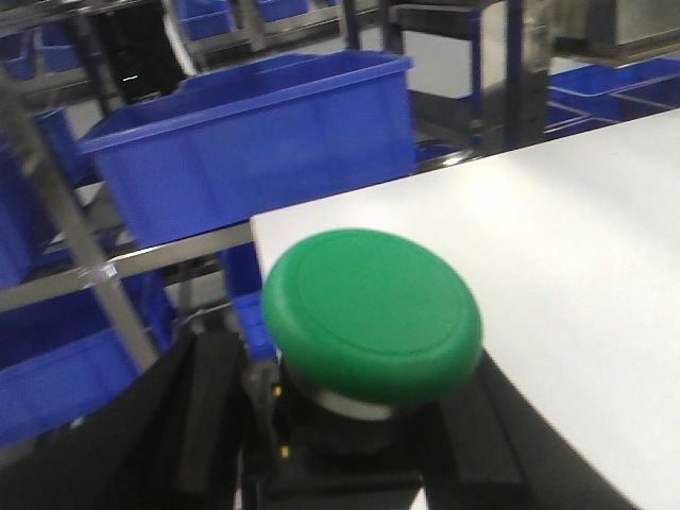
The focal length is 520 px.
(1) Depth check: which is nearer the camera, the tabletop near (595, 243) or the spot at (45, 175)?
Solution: the tabletop near (595, 243)
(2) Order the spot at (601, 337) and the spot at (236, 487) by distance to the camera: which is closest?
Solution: the spot at (236, 487)
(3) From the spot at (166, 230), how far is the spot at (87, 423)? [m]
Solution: about 0.695 m
